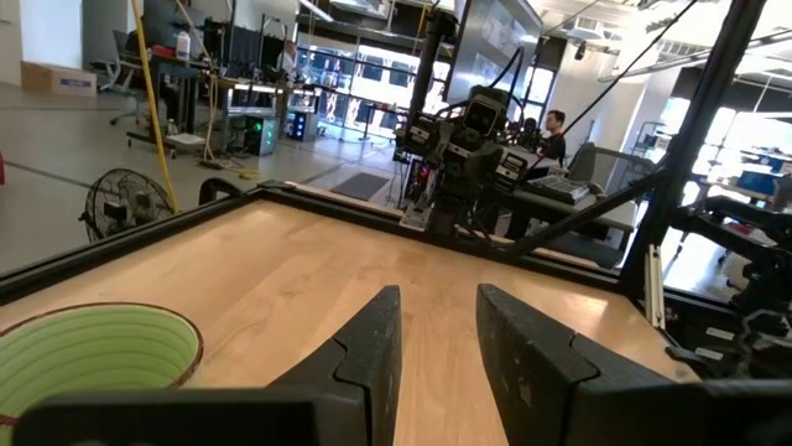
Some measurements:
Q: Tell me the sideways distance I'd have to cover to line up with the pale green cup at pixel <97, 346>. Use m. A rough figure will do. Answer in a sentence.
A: Measured sideways from the fingers, the position of the pale green cup at pixel <97, 346> is 0.17 meters left.
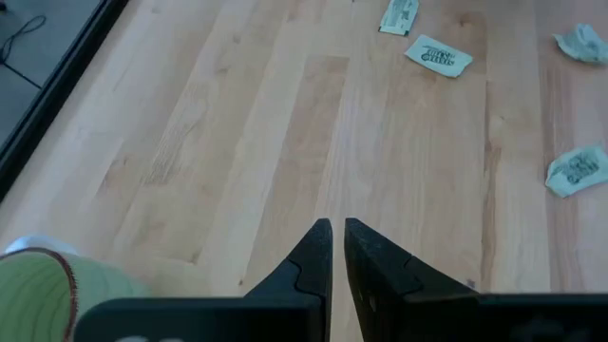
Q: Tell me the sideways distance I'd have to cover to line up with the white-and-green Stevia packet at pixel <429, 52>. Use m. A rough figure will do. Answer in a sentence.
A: Measured sideways from the fingers, the position of the white-and-green Stevia packet at pixel <429, 52> is 0.12 meters right.
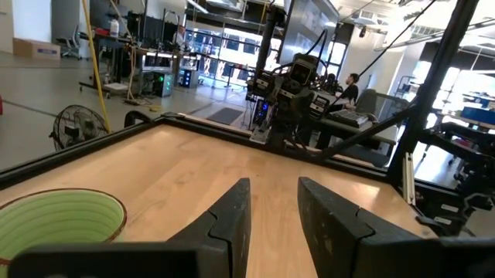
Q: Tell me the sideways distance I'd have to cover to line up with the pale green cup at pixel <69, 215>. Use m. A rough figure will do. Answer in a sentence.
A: Measured sideways from the fingers, the position of the pale green cup at pixel <69, 215> is 0.17 meters left.
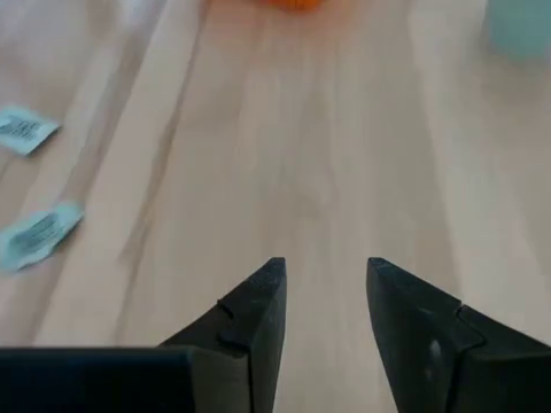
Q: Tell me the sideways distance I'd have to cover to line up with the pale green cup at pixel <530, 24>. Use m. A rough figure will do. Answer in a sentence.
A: Measured sideways from the fingers, the position of the pale green cup at pixel <530, 24> is 0.17 meters right.
